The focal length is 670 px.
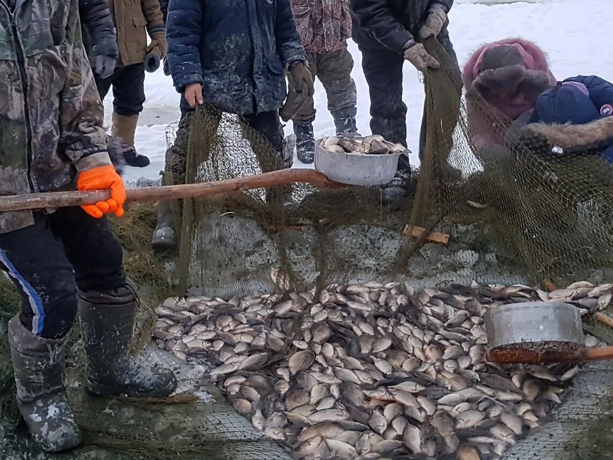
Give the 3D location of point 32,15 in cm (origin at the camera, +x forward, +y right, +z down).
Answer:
(222, -94, -73)

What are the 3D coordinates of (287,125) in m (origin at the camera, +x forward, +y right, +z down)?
(7.03, -0.20, -1.10)

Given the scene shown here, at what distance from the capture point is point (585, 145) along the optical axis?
412cm

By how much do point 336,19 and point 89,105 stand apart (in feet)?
12.0

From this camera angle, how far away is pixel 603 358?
9.95 feet

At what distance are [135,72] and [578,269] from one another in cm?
393

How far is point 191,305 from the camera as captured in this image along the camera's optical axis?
3840mm

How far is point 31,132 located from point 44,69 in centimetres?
23

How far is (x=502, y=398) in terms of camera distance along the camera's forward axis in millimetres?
3067

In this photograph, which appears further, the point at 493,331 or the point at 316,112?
the point at 316,112

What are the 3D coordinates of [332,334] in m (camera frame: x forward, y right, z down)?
(3.53, 0.13, 0.53)

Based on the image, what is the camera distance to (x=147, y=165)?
19.6 ft

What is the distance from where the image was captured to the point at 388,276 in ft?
13.5

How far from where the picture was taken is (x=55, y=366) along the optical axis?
267cm

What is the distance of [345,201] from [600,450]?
2162 mm

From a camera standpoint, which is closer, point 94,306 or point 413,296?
point 94,306

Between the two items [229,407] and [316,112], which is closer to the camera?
[229,407]

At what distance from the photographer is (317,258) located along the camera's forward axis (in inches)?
153

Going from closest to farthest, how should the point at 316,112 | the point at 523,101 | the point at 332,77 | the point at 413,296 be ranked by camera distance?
the point at 413,296 → the point at 523,101 → the point at 332,77 → the point at 316,112

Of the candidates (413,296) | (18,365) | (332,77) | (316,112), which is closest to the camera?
(18,365)

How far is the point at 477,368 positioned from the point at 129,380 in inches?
63.6

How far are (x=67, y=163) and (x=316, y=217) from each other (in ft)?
6.32

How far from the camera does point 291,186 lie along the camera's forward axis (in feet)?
13.3
